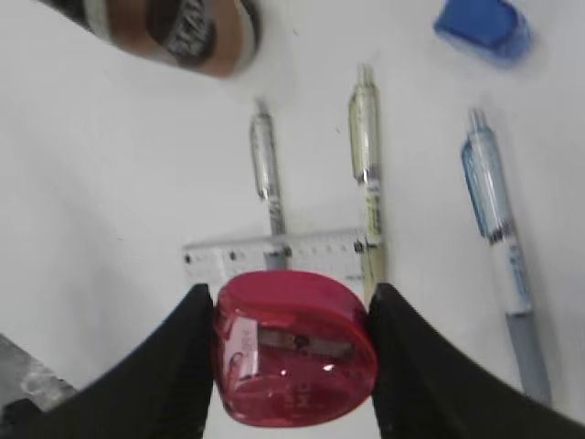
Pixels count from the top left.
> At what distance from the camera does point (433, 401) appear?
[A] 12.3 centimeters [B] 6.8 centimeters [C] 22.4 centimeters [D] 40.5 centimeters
B
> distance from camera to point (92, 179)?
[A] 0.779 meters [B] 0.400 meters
B
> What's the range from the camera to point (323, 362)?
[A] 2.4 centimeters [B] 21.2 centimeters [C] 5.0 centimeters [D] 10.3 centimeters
D
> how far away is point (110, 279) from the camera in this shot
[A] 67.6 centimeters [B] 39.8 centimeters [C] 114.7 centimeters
B
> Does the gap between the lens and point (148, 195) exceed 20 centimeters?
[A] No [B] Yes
B
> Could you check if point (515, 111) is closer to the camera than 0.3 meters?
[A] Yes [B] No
A
